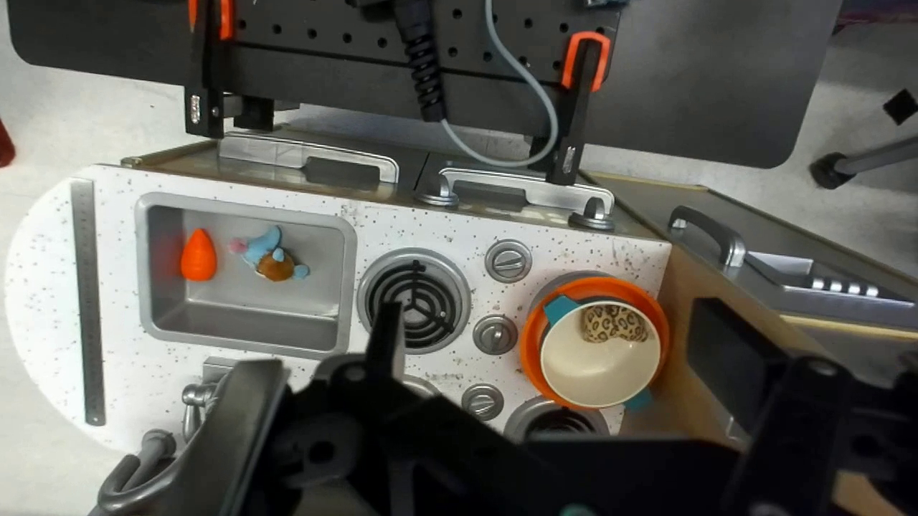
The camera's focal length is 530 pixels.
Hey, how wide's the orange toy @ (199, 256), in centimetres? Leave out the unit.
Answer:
4.2
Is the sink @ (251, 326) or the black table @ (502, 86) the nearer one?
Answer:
black table
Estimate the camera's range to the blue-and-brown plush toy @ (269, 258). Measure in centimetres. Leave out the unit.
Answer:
65.0
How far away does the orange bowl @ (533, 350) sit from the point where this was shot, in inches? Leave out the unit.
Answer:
22.9
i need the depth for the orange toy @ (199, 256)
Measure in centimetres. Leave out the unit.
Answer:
67.0
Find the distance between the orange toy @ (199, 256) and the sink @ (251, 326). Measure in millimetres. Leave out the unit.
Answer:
111
